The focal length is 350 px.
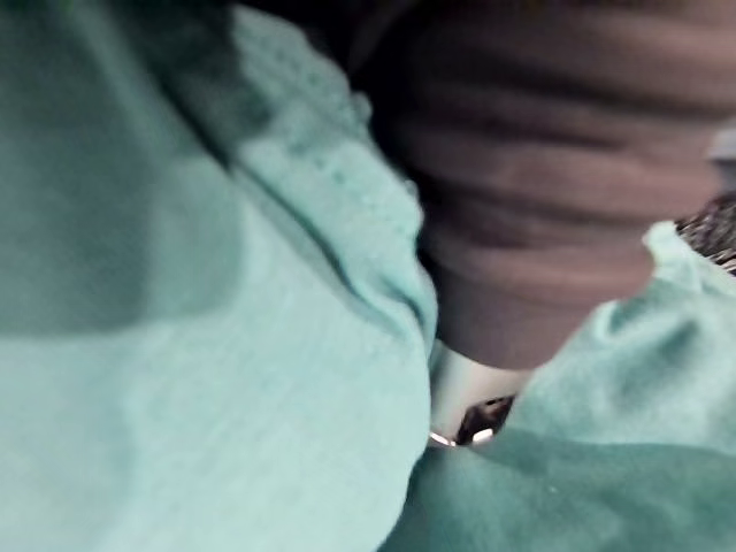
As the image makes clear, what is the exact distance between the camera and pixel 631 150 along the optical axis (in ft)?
0.254

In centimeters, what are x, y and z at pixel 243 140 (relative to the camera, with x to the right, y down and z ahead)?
(-2.1, -2.3, 5.4)

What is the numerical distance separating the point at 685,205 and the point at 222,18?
3.43 inches

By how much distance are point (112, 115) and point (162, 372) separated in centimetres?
4.3

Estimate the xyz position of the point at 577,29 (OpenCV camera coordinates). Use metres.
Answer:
(0.039, -0.049, 0.066)

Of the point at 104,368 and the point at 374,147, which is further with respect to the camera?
the point at 374,147

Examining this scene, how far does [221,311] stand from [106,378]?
0.053 feet

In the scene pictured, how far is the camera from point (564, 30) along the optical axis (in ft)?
0.220

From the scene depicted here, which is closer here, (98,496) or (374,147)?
(98,496)

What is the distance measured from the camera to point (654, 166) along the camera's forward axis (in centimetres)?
7.0

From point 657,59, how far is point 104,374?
0.107 m

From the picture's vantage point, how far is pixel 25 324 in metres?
0.045

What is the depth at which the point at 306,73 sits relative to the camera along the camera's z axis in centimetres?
6.1

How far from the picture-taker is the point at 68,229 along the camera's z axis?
0.044m

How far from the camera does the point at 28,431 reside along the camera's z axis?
0.133 feet

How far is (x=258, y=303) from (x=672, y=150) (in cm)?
7.5

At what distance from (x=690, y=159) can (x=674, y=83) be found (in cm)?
2.0

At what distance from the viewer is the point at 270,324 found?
0.057 meters

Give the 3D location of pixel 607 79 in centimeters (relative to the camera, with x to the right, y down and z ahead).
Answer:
(4.7, -4.2, 7.0)

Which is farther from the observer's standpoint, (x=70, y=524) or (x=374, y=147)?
(x=374, y=147)

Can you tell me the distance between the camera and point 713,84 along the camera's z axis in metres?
0.069
